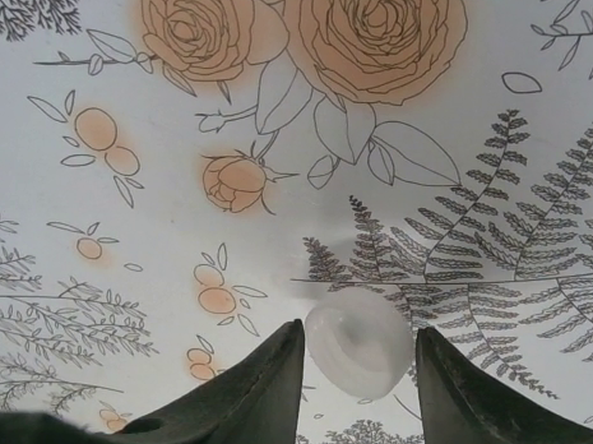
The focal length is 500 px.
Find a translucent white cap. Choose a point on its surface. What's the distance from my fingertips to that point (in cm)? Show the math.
Where the fingertips would meet: at (358, 334), depth ≈ 14.9 cm
Translucent white cap: at (357, 336), depth ≈ 15.4 cm
Forward = object depth − fingertip depth = 15.4 − 14.9 = 0.5 cm
Right of the fingertips ≈ 0.0 cm
Down from the fingertips ≈ 0.1 cm
Distance = √(forward² + right² + down²) = √(0.5² + 0.0² + 0.1²) = 0.5 cm
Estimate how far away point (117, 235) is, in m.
0.154
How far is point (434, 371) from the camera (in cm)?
11.1
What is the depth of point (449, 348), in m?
0.120
